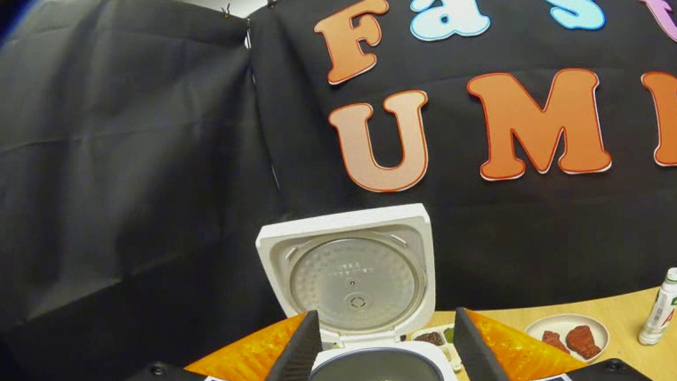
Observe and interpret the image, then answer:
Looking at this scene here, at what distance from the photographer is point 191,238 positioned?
0.730 m

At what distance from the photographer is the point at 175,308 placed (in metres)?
0.631

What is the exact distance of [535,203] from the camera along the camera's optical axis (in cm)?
57.9

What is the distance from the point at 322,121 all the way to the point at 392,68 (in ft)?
1.019

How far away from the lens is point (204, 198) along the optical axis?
2.594 ft

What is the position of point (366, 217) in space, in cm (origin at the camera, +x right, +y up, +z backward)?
(3.4, -3.9, -35.4)

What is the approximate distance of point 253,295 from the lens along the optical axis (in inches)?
34.42

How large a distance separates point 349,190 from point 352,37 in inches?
22.91

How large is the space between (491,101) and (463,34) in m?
0.241

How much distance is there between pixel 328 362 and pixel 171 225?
568mm

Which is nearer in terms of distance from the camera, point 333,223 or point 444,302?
point 333,223

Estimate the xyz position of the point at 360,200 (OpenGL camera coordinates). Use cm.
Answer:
(7.1, -3.7, -90.9)

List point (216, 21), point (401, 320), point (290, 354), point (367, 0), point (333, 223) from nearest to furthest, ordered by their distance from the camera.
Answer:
point (290, 354), point (333, 223), point (401, 320), point (367, 0), point (216, 21)

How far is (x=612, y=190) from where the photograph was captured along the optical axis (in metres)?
0.437

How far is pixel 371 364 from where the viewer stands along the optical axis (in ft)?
1.310

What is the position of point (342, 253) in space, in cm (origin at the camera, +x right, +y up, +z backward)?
(0.3, -9.6, -37.7)

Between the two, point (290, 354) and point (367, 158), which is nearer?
point (290, 354)

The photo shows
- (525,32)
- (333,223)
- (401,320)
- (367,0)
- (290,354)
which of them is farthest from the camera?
(367,0)

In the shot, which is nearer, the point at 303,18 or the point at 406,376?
the point at 406,376

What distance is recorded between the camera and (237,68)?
970mm

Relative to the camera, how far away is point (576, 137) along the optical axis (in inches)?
19.13

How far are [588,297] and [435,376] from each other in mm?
564

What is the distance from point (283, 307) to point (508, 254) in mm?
583
